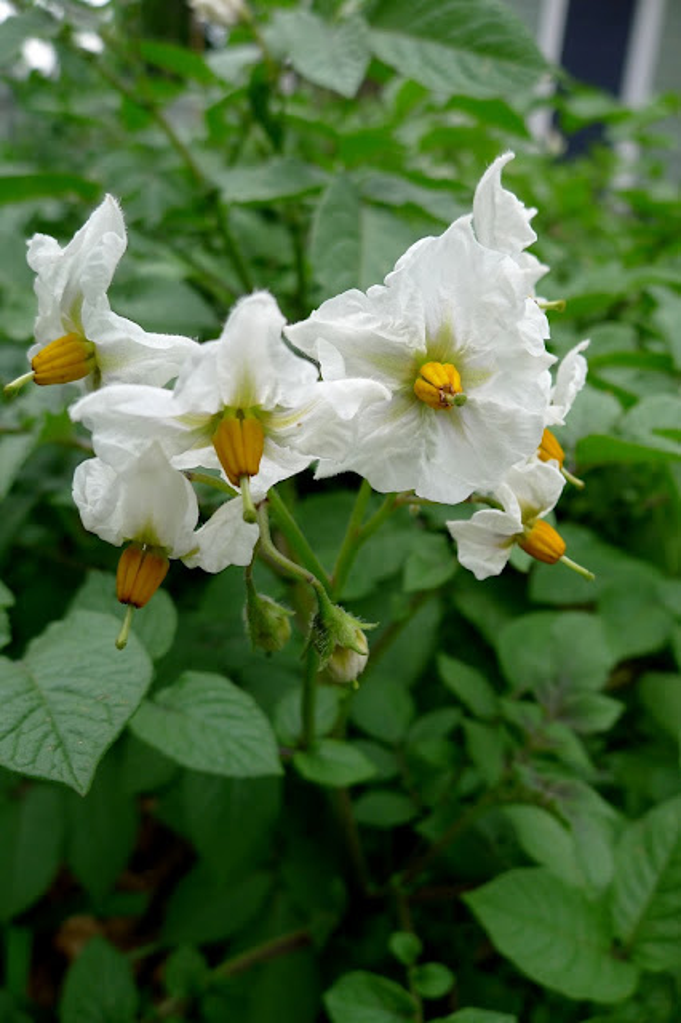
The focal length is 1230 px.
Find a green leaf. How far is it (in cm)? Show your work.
Location: (552, 935)
Opposite edges: (486, 884), (629, 995)
Apparent size = √((629 − 486)² + (995 − 884)²) = 181 px
Actual size ≈ 2.6 cm
Distance from the camera = focal length × actual size / apparent size = 1230 × 2.6 / 181 = 17.7 cm
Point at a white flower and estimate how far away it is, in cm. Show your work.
Location: (443, 358)
Opposite edges: (418, 493), (504, 157)
Apparent size = √((504 − 418)² + (493 − 157)²) = 347 px
Actual size ≈ 3.8 cm
Distance from the camera = focal length × actual size / apparent size = 1230 × 3.8 / 347 = 13.5 cm
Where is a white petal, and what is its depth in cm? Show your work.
Location: (75, 270)
Opposite edges: (35, 338), (115, 202)
Apparent size = √((115 − 35)² + (338 − 202)²) = 158 px
Actual size ≈ 1.8 cm
Distance from the camera = focal length × actual size / apparent size = 1230 × 1.8 / 158 = 14.0 cm
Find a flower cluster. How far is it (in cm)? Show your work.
Location: (317, 398)
Opposite edges: (15, 384), (581, 379)
Apparent size = √((581 − 15)² + (384 − 379)²) = 566 px
Actual size ≈ 6.3 cm
Distance from the camera = focal length × actual size / apparent size = 1230 × 6.3 / 566 = 13.7 cm
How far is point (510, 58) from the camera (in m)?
0.22
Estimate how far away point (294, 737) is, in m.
0.19
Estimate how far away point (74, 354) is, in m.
0.14
